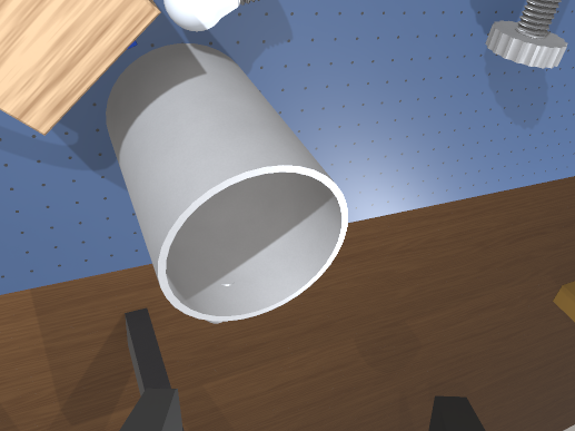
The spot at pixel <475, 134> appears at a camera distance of 402 millimetres.
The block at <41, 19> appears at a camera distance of 178 millimetres.
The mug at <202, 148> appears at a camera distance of 197 millimetres.
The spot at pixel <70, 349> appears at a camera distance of 1601 millimetres.
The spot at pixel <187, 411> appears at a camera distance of 2075 millimetres.
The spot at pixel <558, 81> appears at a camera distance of 405 millimetres.
